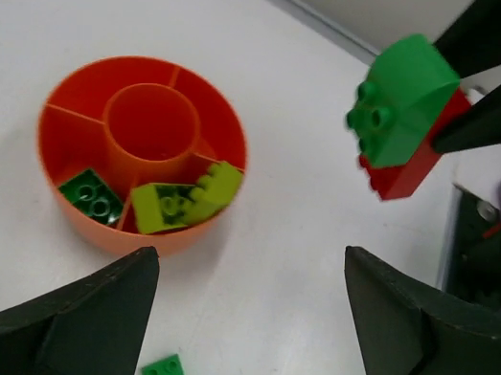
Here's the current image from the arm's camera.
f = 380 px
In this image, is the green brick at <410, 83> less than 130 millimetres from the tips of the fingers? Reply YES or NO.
YES
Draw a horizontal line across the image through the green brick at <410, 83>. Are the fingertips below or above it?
below
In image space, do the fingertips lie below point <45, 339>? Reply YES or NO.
NO
